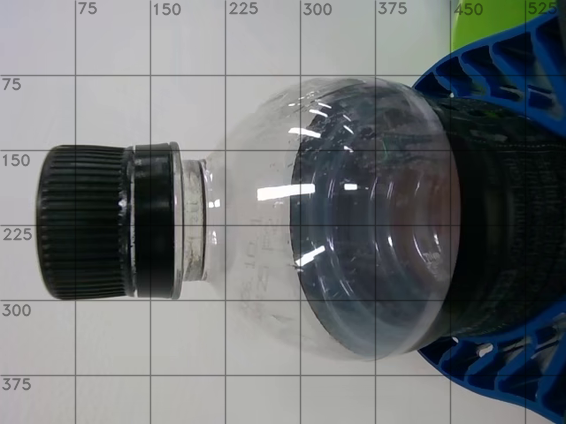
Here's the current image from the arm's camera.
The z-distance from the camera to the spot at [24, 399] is 7.3 in.
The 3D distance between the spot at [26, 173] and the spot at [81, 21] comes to 4.8 in.
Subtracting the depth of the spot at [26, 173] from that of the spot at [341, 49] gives 3.5 in.
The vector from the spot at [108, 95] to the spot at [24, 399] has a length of 7.6 in.
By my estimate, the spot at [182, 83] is 10.1 in from the camera.
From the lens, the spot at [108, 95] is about 9.5 in away.
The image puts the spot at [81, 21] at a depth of 10.0 in.
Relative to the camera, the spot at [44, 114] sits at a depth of 9.0 in.
